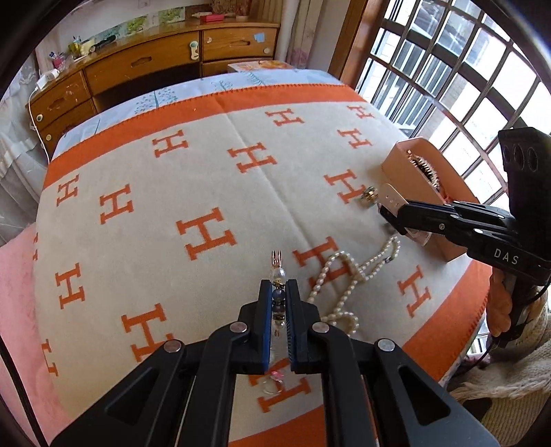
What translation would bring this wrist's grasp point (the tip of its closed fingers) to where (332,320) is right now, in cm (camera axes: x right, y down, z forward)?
(5.1, 4.2, 4.0)

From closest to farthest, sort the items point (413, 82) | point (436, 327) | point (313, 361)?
1. point (313, 361)
2. point (436, 327)
3. point (413, 82)

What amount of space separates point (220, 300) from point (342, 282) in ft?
0.370

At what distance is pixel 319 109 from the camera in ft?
1.046

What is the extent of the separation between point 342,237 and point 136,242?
0.209 m

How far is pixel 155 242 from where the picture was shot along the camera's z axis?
0.593 ft

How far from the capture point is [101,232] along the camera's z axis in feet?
0.571

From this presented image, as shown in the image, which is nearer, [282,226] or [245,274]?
[245,274]

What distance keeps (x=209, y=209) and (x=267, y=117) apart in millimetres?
181

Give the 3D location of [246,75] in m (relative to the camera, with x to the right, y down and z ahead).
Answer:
(-0.059, -0.342, 0.360)

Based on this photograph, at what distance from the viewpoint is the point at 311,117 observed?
0.303m

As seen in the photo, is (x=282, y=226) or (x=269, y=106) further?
(x=269, y=106)

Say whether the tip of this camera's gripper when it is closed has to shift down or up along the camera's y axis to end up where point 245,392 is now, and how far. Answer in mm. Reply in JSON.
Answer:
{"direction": "down", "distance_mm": 96}

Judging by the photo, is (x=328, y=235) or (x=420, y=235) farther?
(x=328, y=235)

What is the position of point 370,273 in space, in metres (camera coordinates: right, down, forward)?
(0.098, 0.041, 0.197)

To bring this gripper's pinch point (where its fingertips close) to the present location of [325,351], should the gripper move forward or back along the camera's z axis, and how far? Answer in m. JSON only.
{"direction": "back", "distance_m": 0.063}

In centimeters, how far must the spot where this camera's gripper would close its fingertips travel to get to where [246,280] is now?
5.4

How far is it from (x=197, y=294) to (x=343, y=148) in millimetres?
265

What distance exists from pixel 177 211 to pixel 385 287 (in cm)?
22.7

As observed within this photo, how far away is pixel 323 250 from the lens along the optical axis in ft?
0.663

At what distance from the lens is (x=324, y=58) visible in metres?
0.674

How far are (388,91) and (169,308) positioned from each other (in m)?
1.455

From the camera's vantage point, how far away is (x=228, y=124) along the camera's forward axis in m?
0.268

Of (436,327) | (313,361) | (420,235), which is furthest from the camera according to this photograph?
(436,327)

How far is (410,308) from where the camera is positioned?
185 millimetres

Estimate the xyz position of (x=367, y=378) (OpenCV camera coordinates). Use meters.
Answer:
(0.036, 0.056, 0.061)

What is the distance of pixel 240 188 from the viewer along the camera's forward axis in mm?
220
